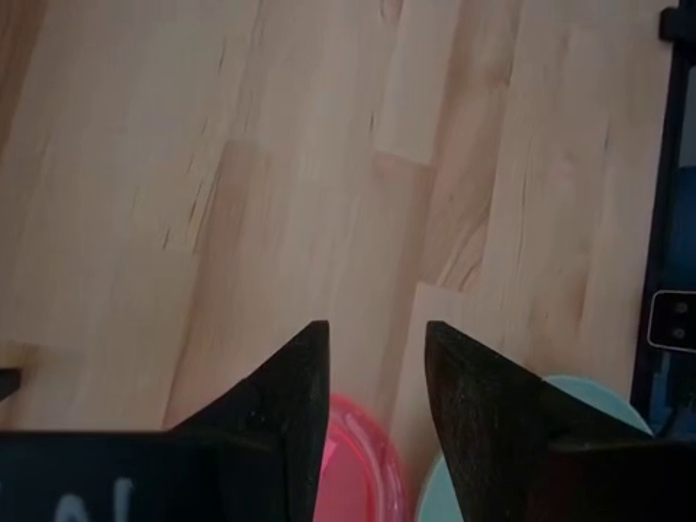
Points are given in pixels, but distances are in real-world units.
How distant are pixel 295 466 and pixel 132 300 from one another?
229 mm

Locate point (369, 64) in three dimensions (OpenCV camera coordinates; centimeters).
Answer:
(1.4, -13.1, 31.4)

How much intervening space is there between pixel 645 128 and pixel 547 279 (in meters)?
0.159

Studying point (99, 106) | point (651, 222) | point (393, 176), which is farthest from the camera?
point (651, 222)

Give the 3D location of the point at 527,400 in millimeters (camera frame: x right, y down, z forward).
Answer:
(26, 20, 68)

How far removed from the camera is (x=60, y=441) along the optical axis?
0.034 metres

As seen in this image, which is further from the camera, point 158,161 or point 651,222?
point 651,222

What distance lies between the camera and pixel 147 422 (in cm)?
26.0

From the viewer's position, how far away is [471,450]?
0.079m

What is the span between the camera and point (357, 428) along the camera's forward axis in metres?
0.295

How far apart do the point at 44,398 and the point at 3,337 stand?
0.126 feet

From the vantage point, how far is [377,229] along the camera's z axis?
1.013 ft

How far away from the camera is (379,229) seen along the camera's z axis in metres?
0.309

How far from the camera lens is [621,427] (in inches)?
2.45

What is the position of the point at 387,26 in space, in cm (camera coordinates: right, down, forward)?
(2.7, -15.9, 32.0)

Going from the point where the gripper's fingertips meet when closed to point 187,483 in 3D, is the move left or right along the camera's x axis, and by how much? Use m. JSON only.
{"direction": "left", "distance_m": 0.021}

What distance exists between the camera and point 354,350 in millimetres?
299

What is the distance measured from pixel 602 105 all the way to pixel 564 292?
0.153m

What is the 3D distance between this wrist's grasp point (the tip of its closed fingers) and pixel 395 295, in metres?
0.202

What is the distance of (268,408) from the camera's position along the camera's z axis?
0.065 m

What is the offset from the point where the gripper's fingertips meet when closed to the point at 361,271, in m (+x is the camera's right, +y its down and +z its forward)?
(0.000, -0.013, 0.194)

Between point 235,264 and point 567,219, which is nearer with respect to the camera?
point 235,264

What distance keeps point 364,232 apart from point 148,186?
0.133 m

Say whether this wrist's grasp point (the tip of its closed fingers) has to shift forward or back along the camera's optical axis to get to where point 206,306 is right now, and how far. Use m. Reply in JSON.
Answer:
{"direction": "forward", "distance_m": 0.164}

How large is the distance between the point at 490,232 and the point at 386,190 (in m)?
0.083

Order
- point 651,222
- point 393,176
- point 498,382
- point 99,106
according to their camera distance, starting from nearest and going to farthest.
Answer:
point 498,382
point 99,106
point 393,176
point 651,222
